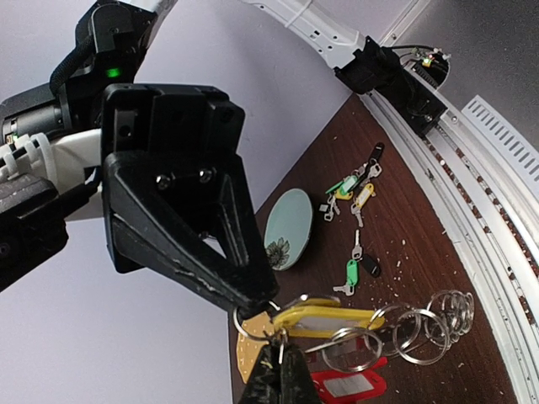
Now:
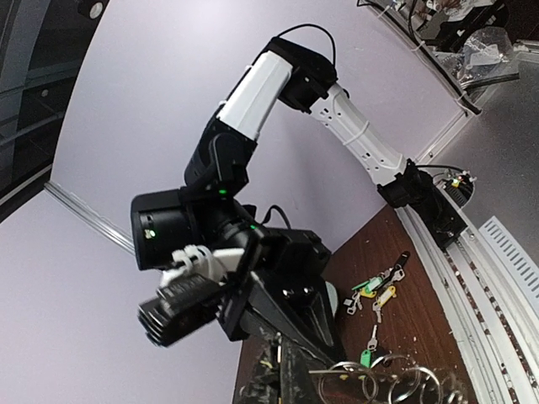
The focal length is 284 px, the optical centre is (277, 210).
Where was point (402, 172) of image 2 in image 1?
[361, 49]
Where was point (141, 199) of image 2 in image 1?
moved
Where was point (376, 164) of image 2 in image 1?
[328, 43]
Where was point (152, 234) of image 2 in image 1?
moved
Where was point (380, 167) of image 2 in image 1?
[334, 46]
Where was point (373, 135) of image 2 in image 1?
[320, 11]
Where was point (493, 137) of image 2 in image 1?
[465, 11]
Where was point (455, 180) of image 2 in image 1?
[425, 59]
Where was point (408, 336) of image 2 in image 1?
[396, 239]
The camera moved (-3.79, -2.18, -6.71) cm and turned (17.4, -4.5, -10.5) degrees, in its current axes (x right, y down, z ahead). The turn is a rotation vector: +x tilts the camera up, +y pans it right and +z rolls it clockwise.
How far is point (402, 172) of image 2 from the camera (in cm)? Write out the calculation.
Same point in image 1: (361, 49)
Lens distortion: too large to triangulate
Depth ~ 45.3 cm
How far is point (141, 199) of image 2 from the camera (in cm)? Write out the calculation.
Same point in image 1: it moved, so can't triangulate
Depth ~ 24.1 cm
